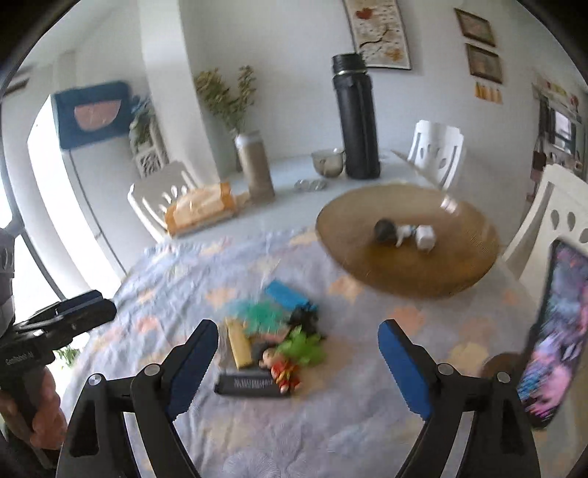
[request] I want the one farther from the camera, point <373, 221> or point <439, 371>.
[reply] It's point <373, 221>.
[request] Find the distance between point <243, 289> and the camera. Answer in cm. Roughly is fine.
[reply] Somewhere near 34 cm.
[request] Need the farther of point <417, 429> and point <338, 212> from the camera.
[reply] Point <338, 212>.
